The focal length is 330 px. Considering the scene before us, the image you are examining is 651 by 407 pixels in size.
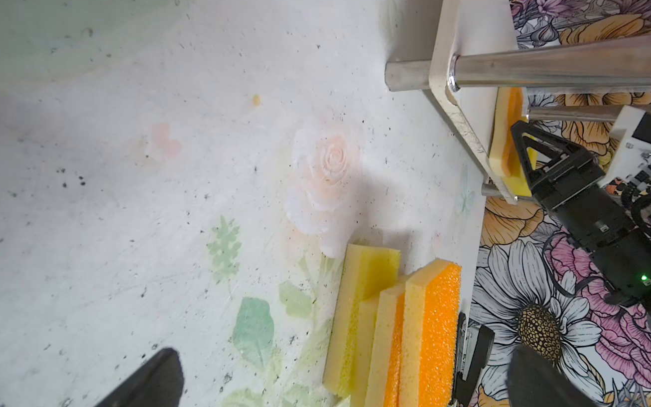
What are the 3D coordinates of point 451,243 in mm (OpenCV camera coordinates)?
(208, 60, 545)

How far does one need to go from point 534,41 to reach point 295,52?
646 millimetres

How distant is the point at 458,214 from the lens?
0.558 m

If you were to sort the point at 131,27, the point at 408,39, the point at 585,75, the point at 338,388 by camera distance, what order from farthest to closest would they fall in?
the point at 408,39 → the point at 338,388 → the point at 585,75 → the point at 131,27

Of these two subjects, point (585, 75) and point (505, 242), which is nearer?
point (585, 75)

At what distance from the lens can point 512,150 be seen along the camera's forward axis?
0.433 metres

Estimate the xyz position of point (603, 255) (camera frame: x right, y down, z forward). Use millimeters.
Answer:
(304, 53, 349)

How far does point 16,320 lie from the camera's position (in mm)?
131

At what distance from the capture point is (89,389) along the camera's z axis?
0.154m

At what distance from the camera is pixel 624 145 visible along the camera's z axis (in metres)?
0.345

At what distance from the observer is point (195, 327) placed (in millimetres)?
190

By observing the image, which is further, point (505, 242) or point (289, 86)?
point (505, 242)

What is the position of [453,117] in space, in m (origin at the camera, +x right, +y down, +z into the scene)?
(0.126, -0.080, 0.317)

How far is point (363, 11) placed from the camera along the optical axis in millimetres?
272

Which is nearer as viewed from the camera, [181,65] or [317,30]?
[181,65]

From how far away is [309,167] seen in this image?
0.798 feet

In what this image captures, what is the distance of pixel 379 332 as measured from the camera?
0.253m

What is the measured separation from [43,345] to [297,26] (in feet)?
0.649

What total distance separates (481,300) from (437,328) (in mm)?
603

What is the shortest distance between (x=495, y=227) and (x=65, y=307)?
2.644 ft

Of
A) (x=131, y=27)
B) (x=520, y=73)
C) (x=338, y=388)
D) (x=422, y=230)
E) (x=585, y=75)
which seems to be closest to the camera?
(x=131, y=27)

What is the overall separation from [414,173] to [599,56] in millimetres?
209
